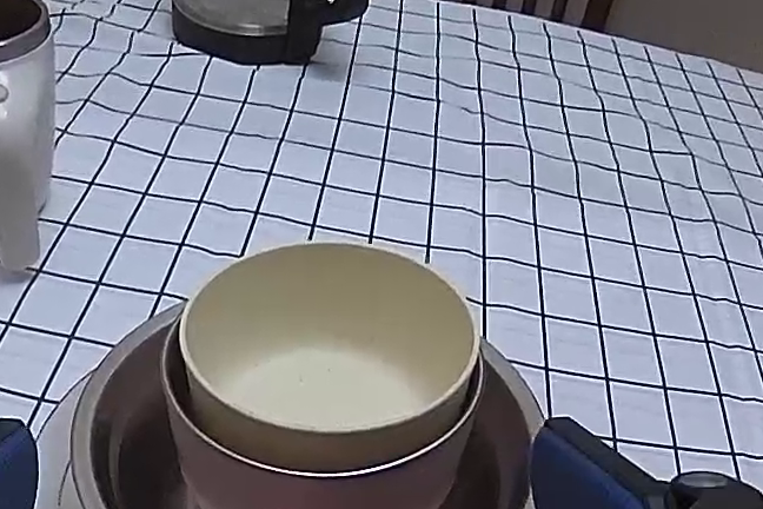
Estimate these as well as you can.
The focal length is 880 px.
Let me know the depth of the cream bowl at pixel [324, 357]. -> It's about 36 centimeters away.
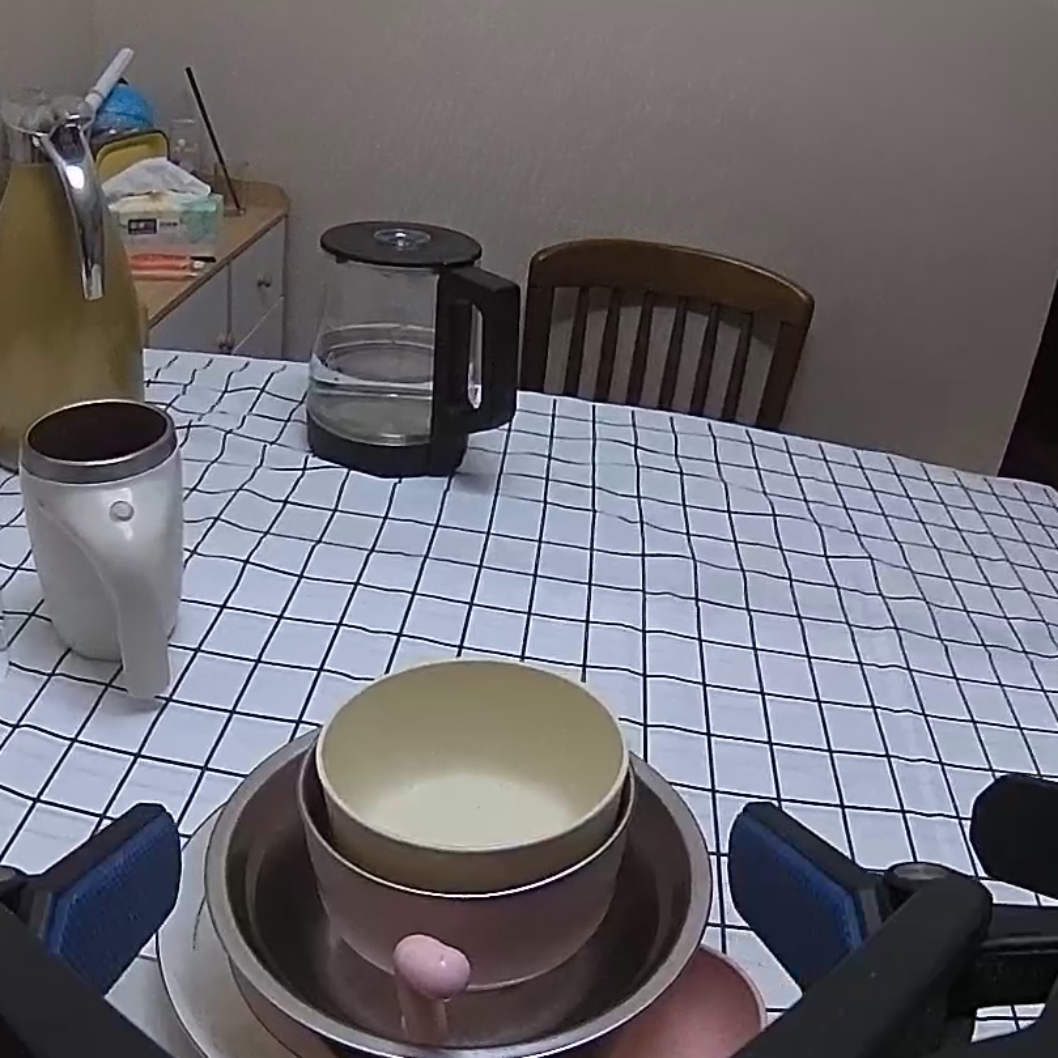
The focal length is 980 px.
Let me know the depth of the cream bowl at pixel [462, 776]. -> It's about 37 centimeters away.
